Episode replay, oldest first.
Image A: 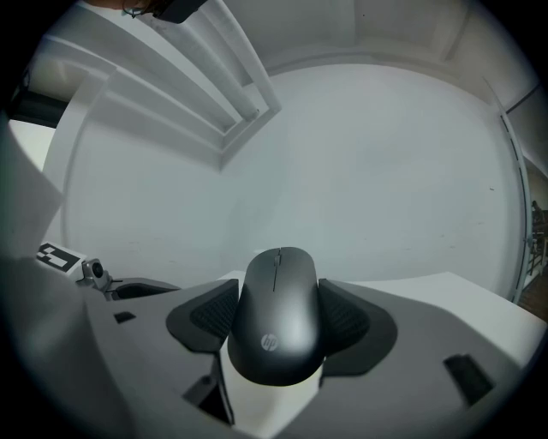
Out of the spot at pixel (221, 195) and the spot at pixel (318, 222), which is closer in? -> the spot at pixel (318, 222)
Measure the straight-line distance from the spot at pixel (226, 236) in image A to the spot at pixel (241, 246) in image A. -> 6.5 inches
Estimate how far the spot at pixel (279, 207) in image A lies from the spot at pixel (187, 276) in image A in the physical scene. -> 29.9 inches
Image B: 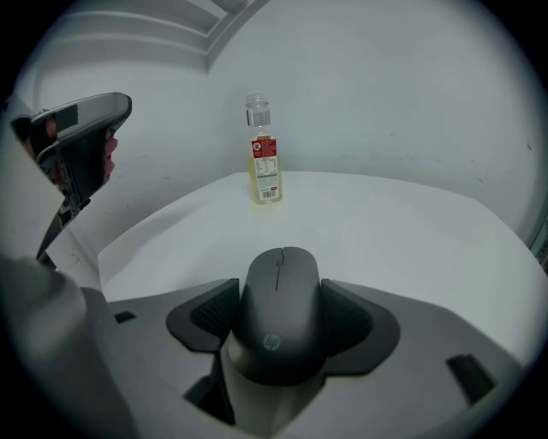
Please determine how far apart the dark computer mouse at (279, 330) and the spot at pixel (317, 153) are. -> 27.6 inches
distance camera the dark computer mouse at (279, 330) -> 1.8 inches
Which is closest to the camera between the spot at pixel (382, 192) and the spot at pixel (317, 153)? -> the spot at pixel (382, 192)
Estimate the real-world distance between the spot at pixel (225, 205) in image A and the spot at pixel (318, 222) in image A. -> 28.1 inches
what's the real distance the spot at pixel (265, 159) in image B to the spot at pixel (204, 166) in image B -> 29.2 inches
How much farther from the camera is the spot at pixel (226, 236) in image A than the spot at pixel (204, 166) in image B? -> 8.9 inches
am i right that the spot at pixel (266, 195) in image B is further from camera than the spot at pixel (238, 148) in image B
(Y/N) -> N
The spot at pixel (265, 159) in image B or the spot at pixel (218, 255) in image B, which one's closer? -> the spot at pixel (218, 255) in image B
